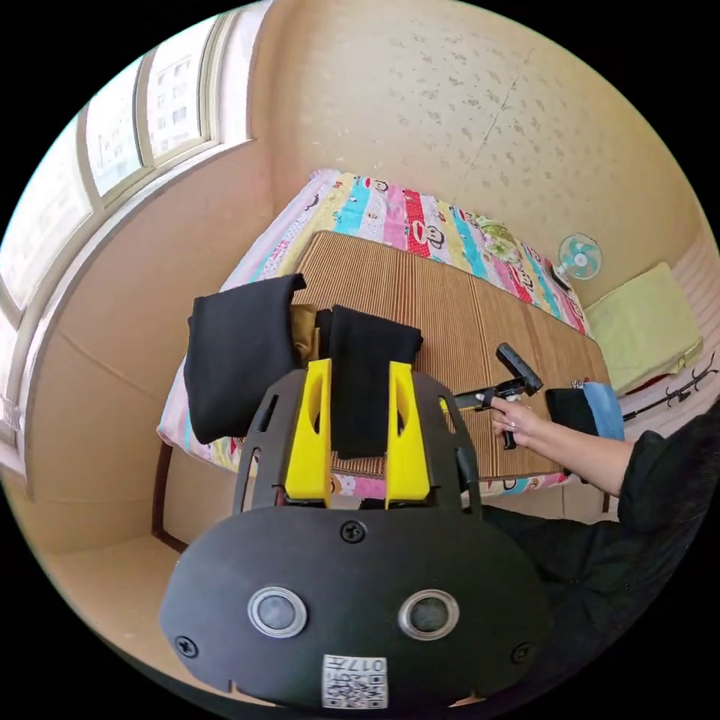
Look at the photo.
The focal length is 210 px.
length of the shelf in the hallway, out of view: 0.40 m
Query: Tell me how far into the scene the mustard cloth located at 304,331 sits, measured from the camera.
Result: It's 0.442 metres away.
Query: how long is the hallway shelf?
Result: the hallway shelf is 0.40 m long.
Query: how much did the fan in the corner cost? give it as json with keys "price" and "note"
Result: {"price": null, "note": "can't tell the price from a photo"}
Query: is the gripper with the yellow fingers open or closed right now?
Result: it's open
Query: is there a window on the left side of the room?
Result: yes, there is
